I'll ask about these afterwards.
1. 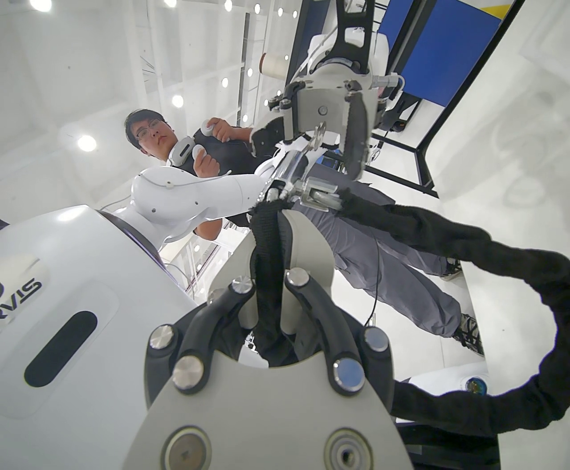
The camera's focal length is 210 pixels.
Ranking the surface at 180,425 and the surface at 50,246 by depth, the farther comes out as the surface at 50,246.
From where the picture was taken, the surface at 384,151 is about 298 cm away.
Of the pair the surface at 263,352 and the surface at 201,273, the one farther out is the surface at 201,273.
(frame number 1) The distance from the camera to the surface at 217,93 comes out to 385 cm.
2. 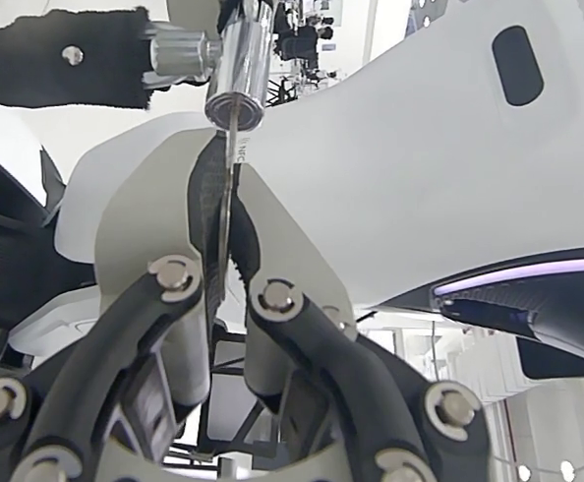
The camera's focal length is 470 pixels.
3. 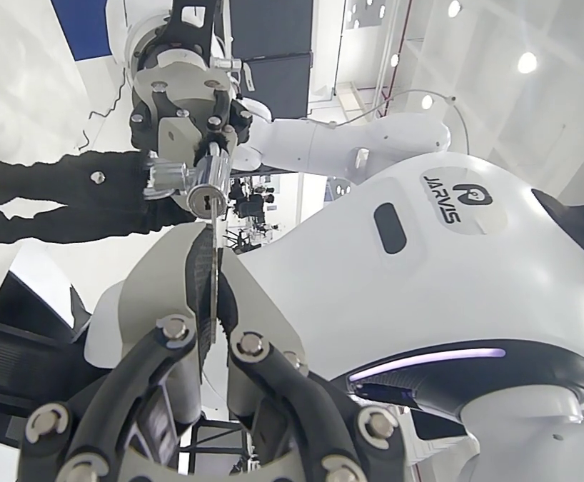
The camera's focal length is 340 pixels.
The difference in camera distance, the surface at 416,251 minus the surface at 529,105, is -418 cm.
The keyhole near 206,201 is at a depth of 16 cm.
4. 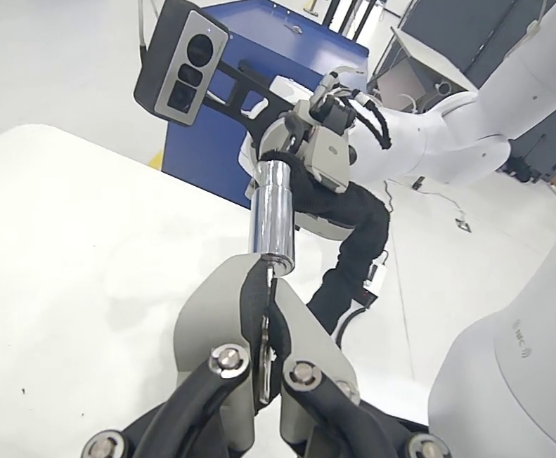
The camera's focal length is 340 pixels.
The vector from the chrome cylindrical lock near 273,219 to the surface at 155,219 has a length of 45 cm.
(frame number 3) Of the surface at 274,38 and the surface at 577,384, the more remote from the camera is the surface at 274,38.
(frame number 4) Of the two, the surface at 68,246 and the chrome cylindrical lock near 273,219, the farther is the surface at 68,246.
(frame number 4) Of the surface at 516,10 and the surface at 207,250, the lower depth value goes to the surface at 207,250.
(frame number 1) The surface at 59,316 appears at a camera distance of 17 cm.
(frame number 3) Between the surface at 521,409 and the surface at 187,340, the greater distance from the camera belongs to the surface at 521,409.
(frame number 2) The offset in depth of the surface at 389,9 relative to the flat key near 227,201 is 486 cm.
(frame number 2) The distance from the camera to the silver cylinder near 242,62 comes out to 14 cm.
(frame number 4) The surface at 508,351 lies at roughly 30 cm from the camera.
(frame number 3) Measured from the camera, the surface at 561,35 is 393 cm away.
